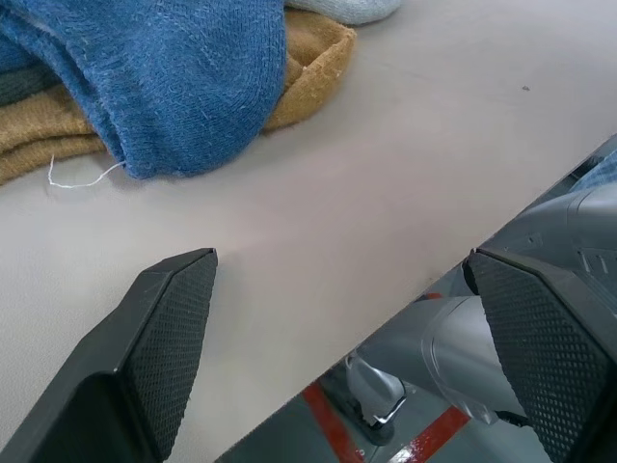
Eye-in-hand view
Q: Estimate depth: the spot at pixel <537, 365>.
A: About 7.3 cm.
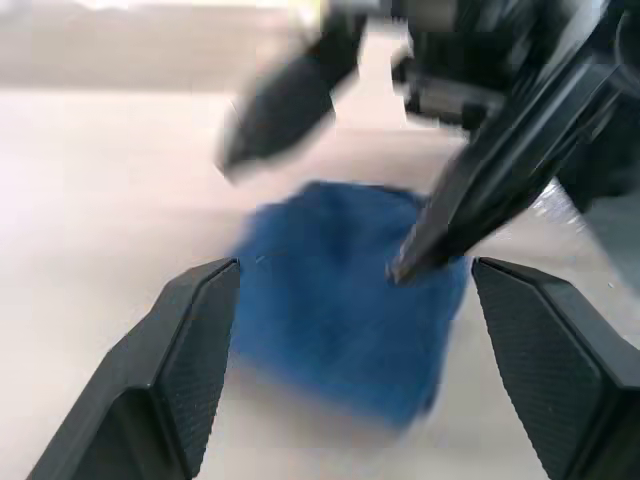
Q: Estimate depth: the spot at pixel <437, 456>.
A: About 10.8 cm.
